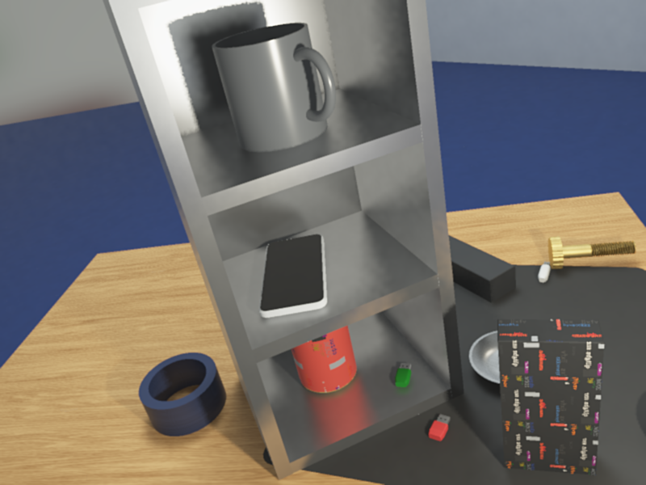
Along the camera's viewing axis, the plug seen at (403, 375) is 685 mm out.
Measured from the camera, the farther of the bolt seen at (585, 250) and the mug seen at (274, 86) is the bolt.
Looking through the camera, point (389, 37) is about 506 mm away.
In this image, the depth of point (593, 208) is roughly 979 mm.
